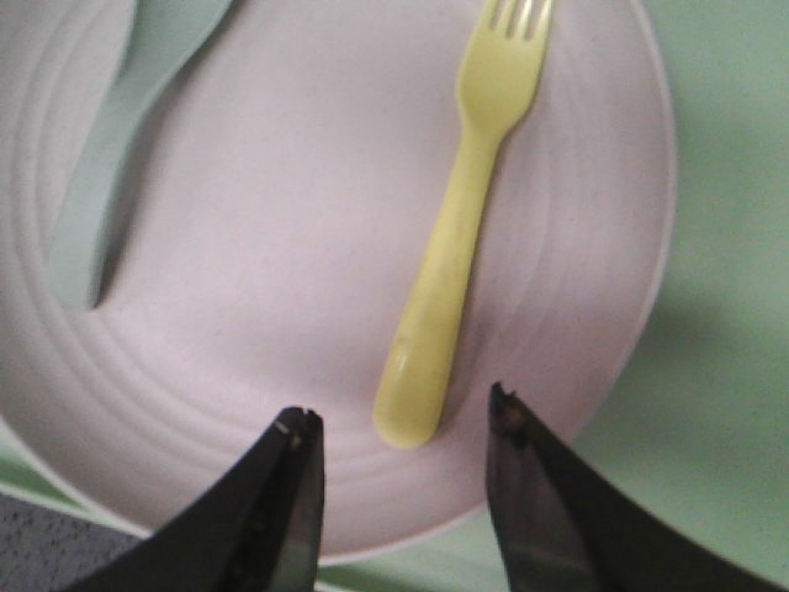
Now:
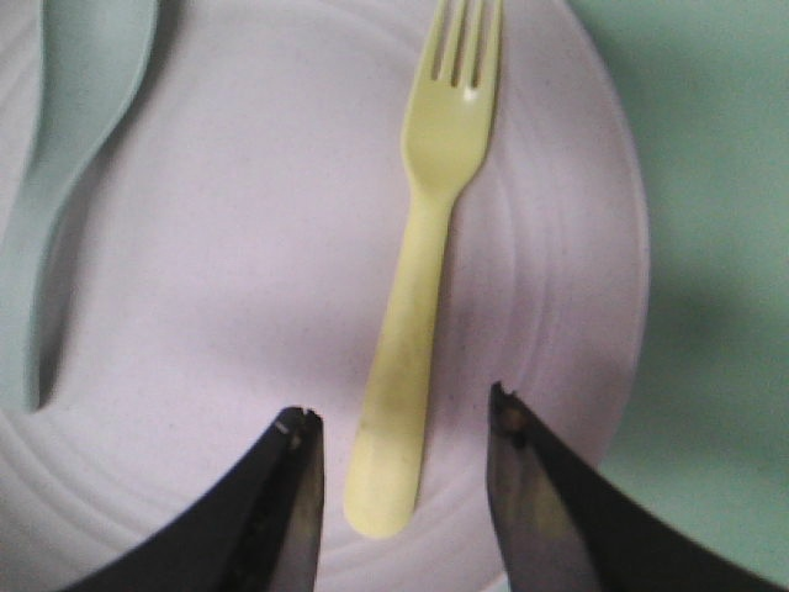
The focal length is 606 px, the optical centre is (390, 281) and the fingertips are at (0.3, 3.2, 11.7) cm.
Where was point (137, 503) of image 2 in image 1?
[178, 404]
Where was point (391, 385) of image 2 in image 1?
[430, 303]
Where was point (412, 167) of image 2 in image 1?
[465, 104]
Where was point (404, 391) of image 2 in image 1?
[441, 310]
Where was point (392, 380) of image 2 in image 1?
[431, 298]
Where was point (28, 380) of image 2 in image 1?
[91, 281]
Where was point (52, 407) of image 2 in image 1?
[107, 306]
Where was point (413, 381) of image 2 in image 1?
[449, 304]
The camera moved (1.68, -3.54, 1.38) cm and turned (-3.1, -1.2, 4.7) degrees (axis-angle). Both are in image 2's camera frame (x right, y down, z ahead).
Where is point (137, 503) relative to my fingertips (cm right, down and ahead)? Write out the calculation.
In image 1: (178, 404)
Lens distortion: small
With the camera's turn undone = (178, 404) rotated by (3.1, 1.2, -4.7) degrees = (203, 386)
Parallax in y = 386 - 503 = -117 px
Pixels from centre = 386 - 281 = 105 px
Depth = (focal length * move down - pixels from centre * move ahead) / parallax = (606 * (-3.54) - 105 * 1.38) / (-117) = (-2145.24 - 144.9) / (-117) = -2290.14 / (-117) = 19.6 cm
Right of the camera ≈ -8.1 cm
Down from the camera ≈ 7.1 cm
Offset = (right, down, depth) - fingertips = (-8.1, 7.1, 19.6) - (0.3, 3.2, 11.7) = (-8.4, 3.9, 7.9) cm
If I closed now, would that point be between the fingertips? no
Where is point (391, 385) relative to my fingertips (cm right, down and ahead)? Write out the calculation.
In image 1: (430, 303)
Lens distortion: small
With the camera's turn undone = (430, 303) rotated by (3.1, 1.2, -4.7) degrees = (443, 266)
Parallax in y = 266 - 385 = -119 px
Pixels from centre = 266 - 281 = -15 px
Depth = (focal length * move down - pixels from centre * move ahead) / parallax = (606 * (-3.54) - (-15) * 1.38) / (-119) = (-2145.24 - (-20.7)) / (-119) = -2124.54 / (-119) = 17.9 cm
Right of the camera = (x - centre x) * depth / focal length = (391 - 390) * 17.9 / 606 = 0.0 cm
Down from the camera = (y - centre y) * depth / focal length = (385 - 281) * 17.9 / 606 = 3.1 cm
Offset = (right, down, depth) - fingertips = (0.0, 3.1, 17.9) - (0.3, 3.2, 11.7) = (-0.3, -0.1, 6.2) cm
If I closed now, would that point be between the fingertips? no
